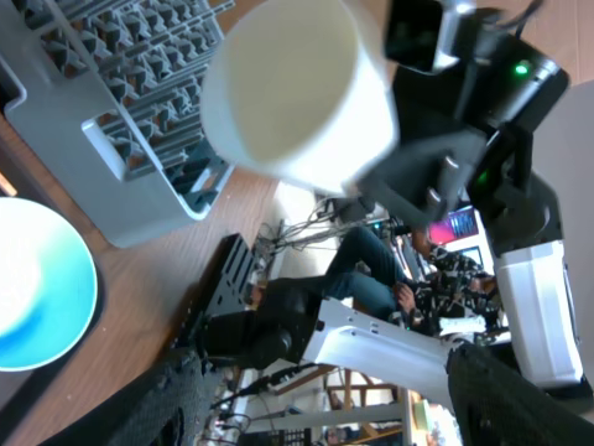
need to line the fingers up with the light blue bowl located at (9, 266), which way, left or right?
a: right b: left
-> b
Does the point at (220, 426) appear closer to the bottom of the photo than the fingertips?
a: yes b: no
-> a
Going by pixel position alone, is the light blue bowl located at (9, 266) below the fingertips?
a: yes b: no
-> b
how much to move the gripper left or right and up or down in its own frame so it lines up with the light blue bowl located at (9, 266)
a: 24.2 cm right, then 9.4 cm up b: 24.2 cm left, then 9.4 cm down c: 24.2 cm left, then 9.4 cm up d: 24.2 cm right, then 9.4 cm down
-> b
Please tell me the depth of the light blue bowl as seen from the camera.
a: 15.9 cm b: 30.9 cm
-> b
